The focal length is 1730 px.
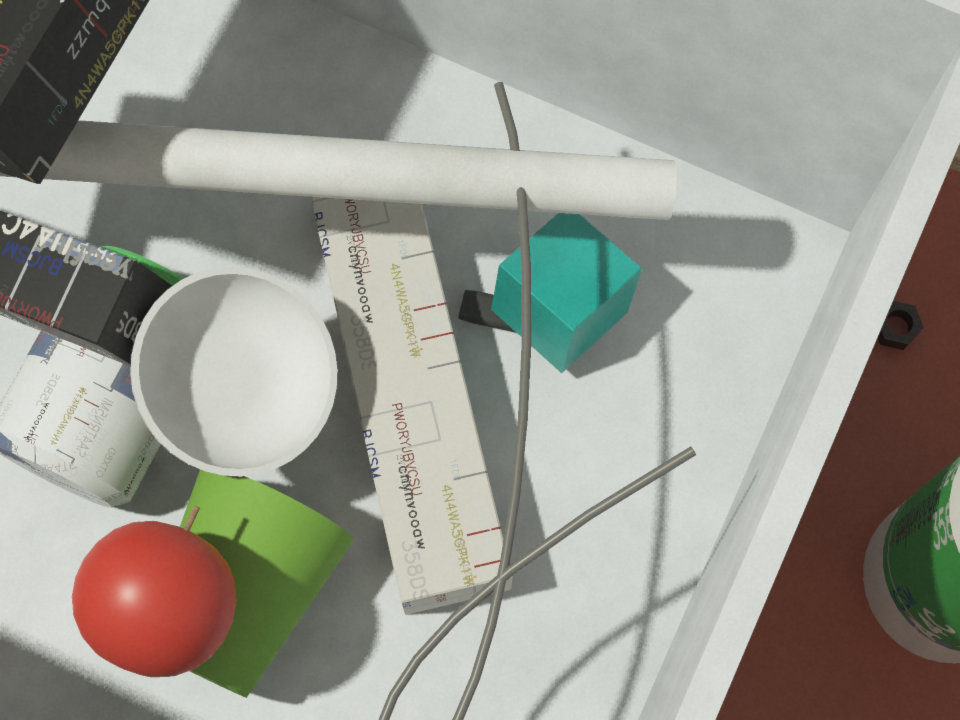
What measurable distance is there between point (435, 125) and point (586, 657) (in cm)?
26.5

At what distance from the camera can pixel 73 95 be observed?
25.36 inches

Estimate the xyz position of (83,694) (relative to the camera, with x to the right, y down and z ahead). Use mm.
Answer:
(-175, 148, 764)

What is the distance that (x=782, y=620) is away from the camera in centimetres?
77.6

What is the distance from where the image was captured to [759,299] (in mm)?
814

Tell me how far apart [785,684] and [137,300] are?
32.8 cm

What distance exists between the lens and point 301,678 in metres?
0.766

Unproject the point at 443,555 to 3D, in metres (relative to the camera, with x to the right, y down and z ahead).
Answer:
(-0.016, 0.084, 0.741)

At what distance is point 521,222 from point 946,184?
0.248 metres

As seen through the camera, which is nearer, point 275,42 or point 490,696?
point 490,696

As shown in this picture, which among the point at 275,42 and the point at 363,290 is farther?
the point at 275,42

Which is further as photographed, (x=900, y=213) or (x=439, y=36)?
(x=439, y=36)

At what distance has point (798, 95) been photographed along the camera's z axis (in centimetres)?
72.3

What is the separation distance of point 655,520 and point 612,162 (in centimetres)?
17.3

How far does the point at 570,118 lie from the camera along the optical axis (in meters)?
0.840

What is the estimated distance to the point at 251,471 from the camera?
714 millimetres

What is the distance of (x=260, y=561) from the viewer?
712 mm

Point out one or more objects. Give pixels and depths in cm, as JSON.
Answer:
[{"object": "nut", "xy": [911, 322], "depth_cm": 80.6}, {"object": "bowl", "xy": [234, 371], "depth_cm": 74.1}]
